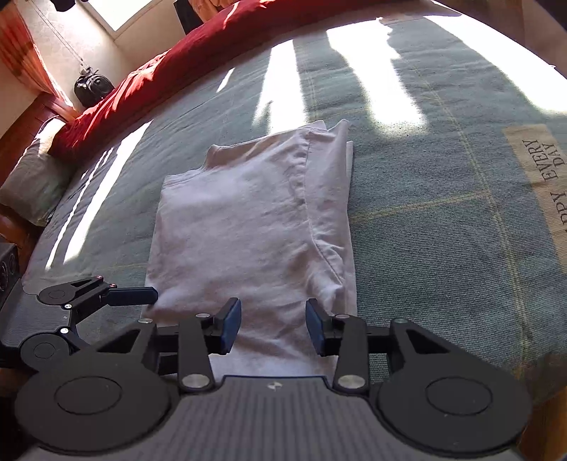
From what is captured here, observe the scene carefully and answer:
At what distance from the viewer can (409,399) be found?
1.82 inches

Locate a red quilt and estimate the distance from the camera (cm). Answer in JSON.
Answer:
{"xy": [198, 50], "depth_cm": 64.3}

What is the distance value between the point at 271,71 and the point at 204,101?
17.8cm

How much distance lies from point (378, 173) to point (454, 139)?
0.094m

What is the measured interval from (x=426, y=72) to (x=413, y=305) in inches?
12.62

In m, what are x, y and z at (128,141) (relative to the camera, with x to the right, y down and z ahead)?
(-0.473, -0.331, 0.718)

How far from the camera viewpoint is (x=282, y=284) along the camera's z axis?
7.59 inches

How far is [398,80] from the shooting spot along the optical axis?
27.8 cm

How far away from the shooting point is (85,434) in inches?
1.24

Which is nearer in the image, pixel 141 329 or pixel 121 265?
pixel 141 329

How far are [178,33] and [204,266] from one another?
8.228ft

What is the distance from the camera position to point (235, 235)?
24.1 cm

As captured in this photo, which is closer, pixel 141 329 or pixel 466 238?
pixel 141 329

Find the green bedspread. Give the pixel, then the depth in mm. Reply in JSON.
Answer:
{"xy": [443, 213], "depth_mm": 179}

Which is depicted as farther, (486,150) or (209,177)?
(209,177)

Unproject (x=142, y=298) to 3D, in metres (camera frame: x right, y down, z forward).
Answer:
(-0.132, 0.055, 0.238)

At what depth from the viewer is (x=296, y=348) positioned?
155 mm

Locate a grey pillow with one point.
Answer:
(35,177)

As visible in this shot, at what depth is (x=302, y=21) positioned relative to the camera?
22.09 inches

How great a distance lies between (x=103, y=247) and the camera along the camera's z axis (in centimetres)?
41.0
